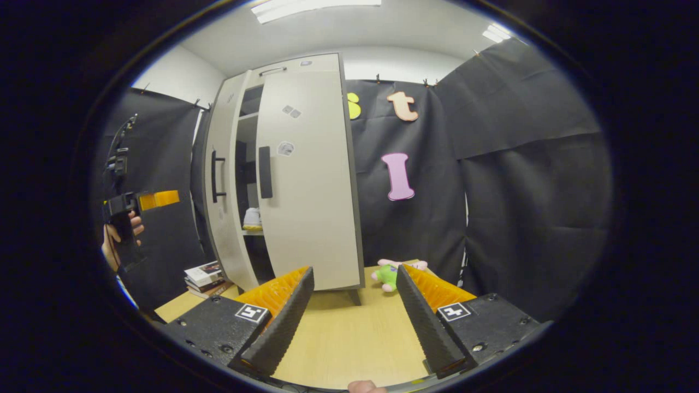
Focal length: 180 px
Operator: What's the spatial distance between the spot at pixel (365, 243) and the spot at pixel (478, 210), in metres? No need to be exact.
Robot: 0.77 m.
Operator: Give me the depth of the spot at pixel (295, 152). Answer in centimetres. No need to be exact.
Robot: 44 cm.
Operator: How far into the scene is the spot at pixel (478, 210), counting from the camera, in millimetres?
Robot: 906 mm.
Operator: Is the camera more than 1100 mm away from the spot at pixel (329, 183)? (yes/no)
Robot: No.
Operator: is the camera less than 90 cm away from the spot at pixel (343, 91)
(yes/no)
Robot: Yes.
